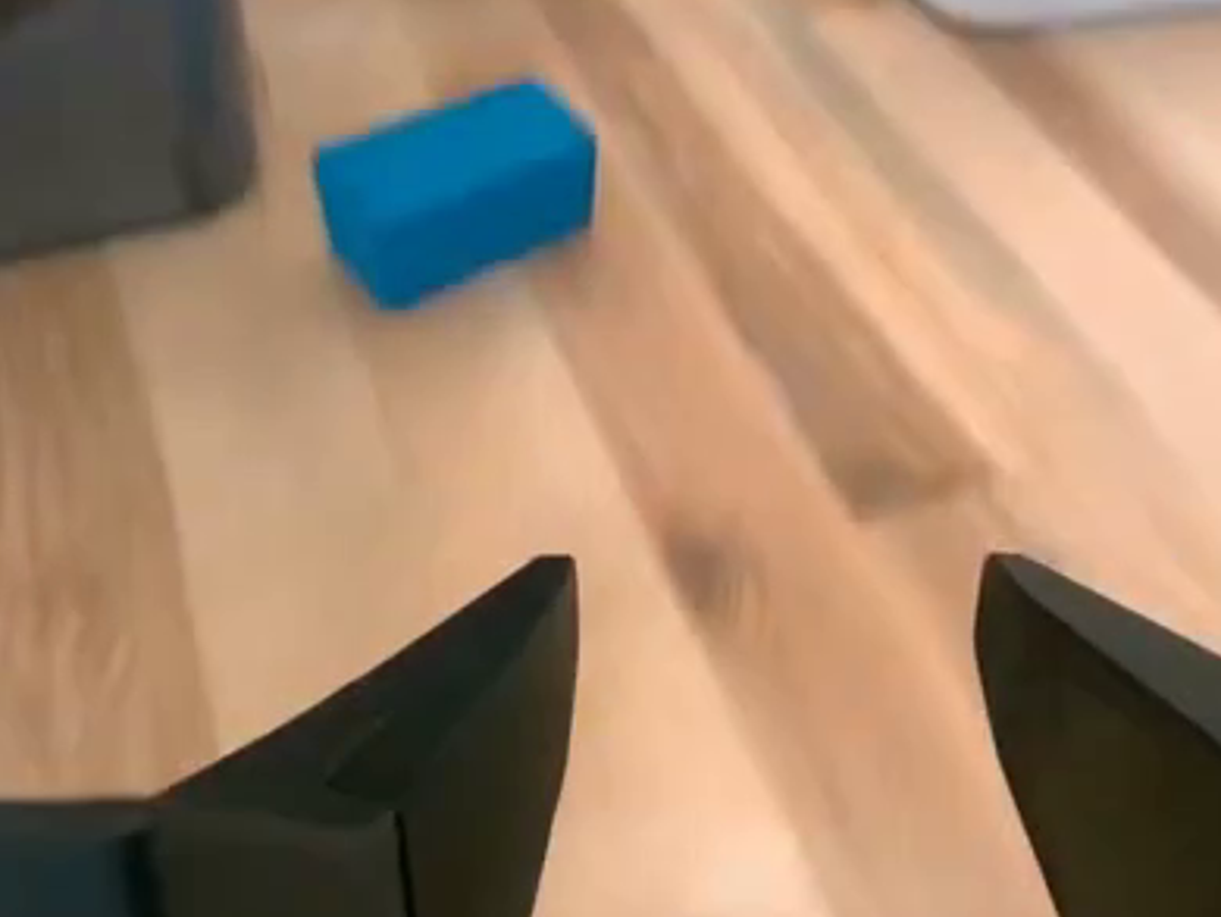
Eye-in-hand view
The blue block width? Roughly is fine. Approx. 4 centimeters
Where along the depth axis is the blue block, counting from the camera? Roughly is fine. Approx. 23 centimeters
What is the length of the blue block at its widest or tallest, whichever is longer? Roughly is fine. Approx. 7 centimeters
